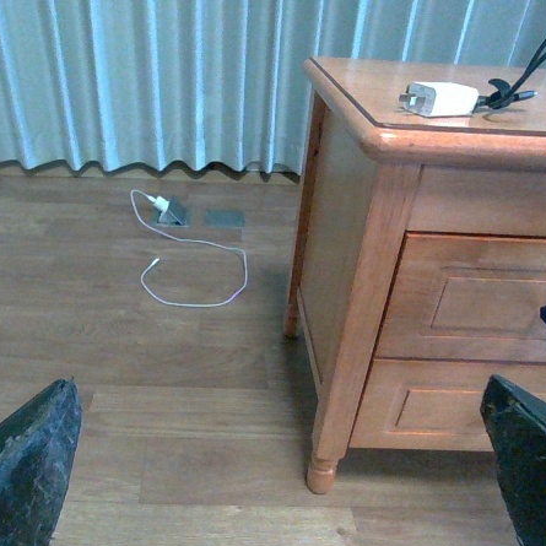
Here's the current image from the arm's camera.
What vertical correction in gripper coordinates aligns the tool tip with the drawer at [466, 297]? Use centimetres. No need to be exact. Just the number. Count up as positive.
-17

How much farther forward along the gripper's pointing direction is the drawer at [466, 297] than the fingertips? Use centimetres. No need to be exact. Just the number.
34

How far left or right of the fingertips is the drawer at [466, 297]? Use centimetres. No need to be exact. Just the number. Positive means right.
+23

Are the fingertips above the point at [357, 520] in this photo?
yes

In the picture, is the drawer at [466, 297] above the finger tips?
yes

